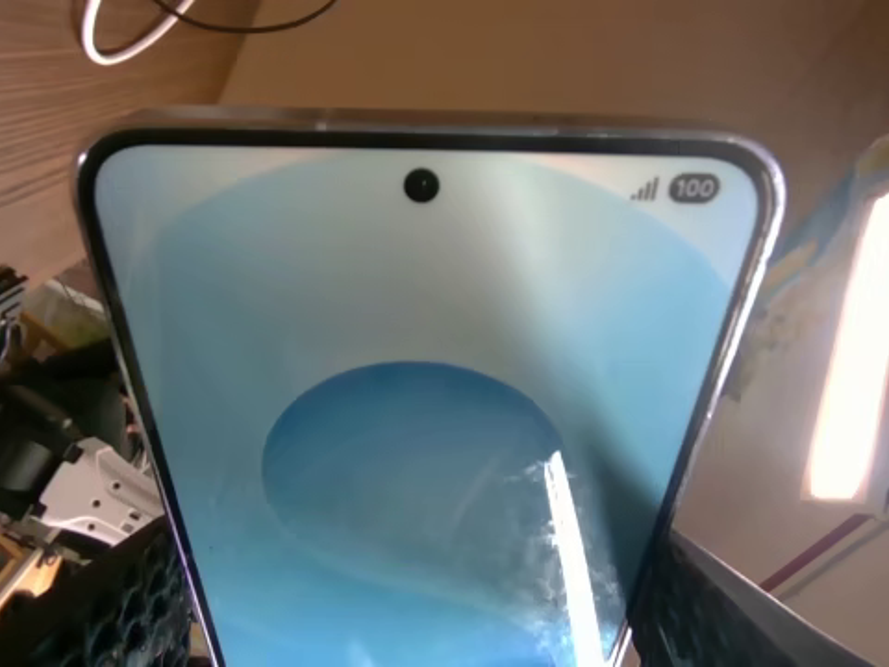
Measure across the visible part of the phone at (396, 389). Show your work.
Actual size ≈ 7.5 cm
Endpoints: (132, 389), (717, 389)
Apparent size = 717 − 132 = 585 px
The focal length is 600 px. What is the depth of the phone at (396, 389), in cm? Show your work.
Depth = focal length × actual size ÷ apparent size = 600 × 7.5 ÷ 585 = 7.7 cm
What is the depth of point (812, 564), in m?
2.386
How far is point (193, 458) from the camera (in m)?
0.083
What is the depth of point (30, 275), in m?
0.615
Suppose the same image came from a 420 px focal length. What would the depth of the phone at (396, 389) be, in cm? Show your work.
Depth = focal length × actual size ÷ apparent size = 420 × 7.5 ÷ 585 = 5.4 cm
